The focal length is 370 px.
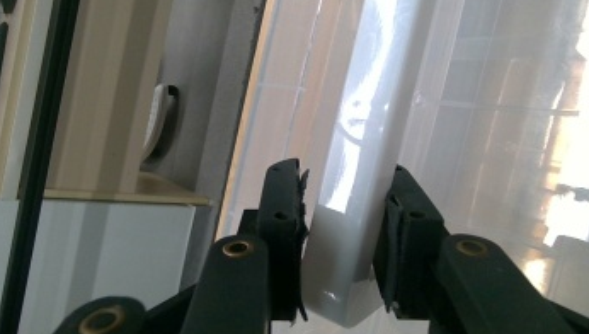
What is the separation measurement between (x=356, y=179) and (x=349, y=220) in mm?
10

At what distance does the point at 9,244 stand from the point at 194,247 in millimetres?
635

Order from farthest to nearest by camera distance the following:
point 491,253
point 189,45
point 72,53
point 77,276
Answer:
point 189,45 → point 77,276 → point 72,53 → point 491,253

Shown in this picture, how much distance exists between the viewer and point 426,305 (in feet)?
0.266

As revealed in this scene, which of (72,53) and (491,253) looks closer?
(491,253)

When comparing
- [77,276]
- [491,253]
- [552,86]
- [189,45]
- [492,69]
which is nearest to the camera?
[491,253]

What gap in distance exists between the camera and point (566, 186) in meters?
0.233

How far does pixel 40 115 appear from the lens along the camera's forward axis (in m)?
0.856

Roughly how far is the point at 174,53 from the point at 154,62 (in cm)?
68.0

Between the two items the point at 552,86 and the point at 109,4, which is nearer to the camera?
the point at 552,86

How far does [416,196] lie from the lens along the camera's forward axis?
8.8cm

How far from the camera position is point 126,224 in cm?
135.1

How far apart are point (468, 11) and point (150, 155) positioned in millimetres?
1976

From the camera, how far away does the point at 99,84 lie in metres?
1.236

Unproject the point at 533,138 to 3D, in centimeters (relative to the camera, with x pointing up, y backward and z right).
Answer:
(1.9, -24.9, 16.3)

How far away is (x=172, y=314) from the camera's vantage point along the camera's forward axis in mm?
69

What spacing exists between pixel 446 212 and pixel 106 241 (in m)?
1.309

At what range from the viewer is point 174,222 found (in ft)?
4.868

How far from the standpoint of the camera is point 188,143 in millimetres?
1774

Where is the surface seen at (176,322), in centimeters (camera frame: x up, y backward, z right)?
(-2.9, -7.0, -2.2)

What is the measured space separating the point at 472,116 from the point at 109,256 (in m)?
1.366

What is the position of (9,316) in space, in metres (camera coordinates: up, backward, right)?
(-0.352, -0.870, -0.674)
